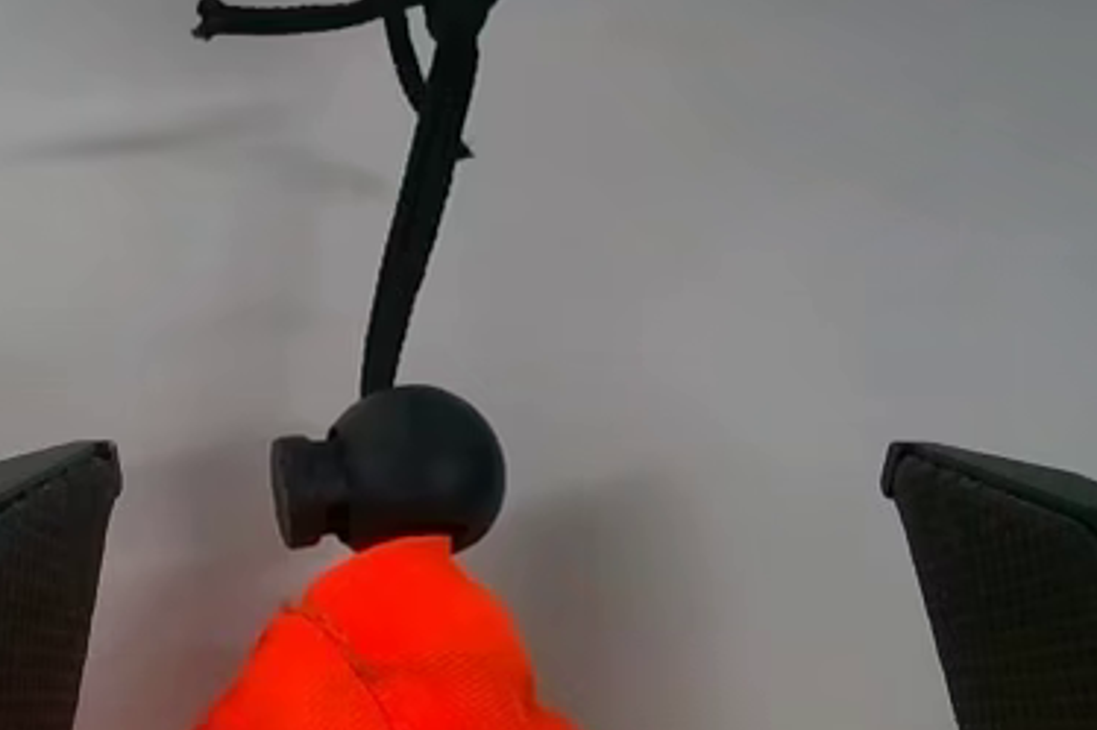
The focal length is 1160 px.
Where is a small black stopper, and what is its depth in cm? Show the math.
Position in the image: (412, 467)
Endpoints: (274, 469), (503, 469)
Span in the image = 503 - 274 = 229 px
Real span ≈ 2.0 cm
Depth = focal length * real span / span in the image = 1160 * 2.0 / 229 = 10.1 cm
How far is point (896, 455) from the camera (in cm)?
10.1
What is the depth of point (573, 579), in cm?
11.5
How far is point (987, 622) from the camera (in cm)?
8.7
